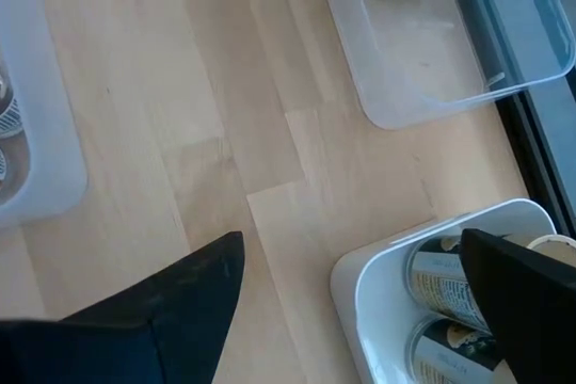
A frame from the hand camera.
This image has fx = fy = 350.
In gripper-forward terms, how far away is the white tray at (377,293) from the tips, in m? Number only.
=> 0.12
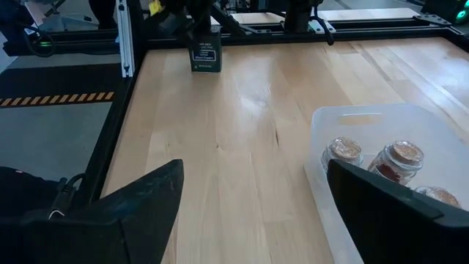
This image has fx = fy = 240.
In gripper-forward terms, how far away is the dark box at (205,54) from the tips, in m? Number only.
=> 0.36
